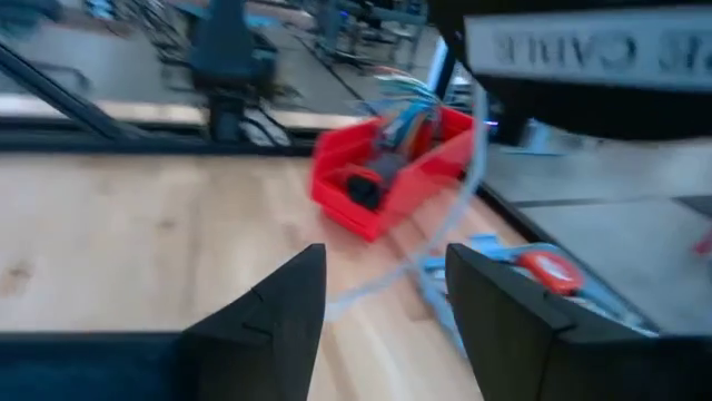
Please tell me the depth of pixel (518, 343) as seen from the camera.
a: 67 millimetres
b: 99 millimetres
Answer: a: 67 millimetres
Find the distance between pixel (207, 304) and the camera.
a: 297 millimetres
b: 625 millimetres
c: 1314 millimetres
Answer: a: 297 millimetres
What's the range from the camera to pixel (229, 103)?
a: 913 millimetres
b: 479 millimetres
c: 251 millimetres
Answer: b: 479 millimetres
